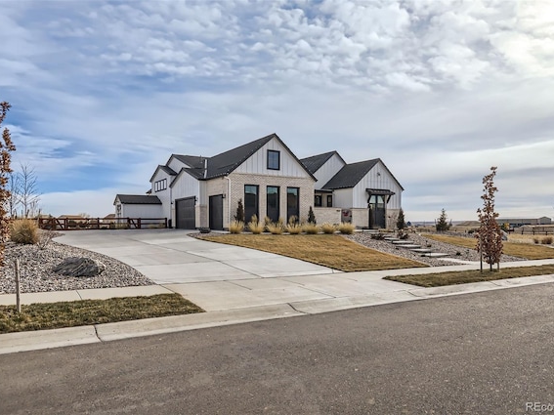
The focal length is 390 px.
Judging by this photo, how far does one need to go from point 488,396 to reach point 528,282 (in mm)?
9526

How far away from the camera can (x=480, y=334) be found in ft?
20.0

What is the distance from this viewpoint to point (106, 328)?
613 cm

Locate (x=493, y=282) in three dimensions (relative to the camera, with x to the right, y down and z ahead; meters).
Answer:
(6.36, 2.21, 11.45)

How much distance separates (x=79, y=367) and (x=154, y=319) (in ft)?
6.62

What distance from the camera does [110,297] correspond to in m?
8.08

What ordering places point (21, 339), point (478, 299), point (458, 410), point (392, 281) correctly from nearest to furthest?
point (458, 410) → point (21, 339) → point (478, 299) → point (392, 281)

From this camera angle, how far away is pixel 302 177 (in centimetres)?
2996

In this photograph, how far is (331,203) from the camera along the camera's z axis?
115 feet

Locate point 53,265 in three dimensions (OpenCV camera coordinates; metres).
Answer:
(-6.50, 1.67, 11.34)

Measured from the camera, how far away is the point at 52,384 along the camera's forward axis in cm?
418

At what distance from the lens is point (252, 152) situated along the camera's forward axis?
27654 millimetres

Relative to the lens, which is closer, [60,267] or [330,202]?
[60,267]

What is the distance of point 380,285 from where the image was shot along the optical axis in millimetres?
10457

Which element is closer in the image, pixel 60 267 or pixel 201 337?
pixel 201 337

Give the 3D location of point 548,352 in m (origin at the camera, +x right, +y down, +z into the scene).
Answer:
(3.62, 1.94, 5.20)

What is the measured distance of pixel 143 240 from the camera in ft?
68.6

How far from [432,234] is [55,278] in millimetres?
25880

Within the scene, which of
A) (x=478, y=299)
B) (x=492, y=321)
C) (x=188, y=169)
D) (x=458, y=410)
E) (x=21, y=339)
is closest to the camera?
(x=458, y=410)

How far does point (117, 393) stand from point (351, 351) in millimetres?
2937

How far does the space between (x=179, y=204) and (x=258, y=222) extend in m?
8.88

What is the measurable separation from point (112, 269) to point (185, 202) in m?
20.9

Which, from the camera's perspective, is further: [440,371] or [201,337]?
[201,337]
